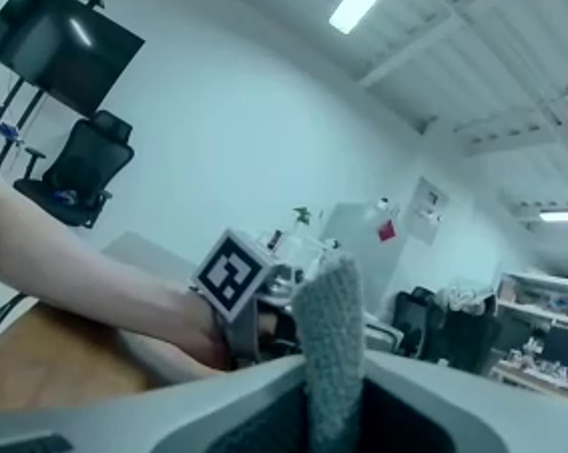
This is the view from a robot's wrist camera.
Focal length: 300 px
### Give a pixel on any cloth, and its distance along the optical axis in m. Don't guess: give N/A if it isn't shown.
(330, 327), 0.09 metres

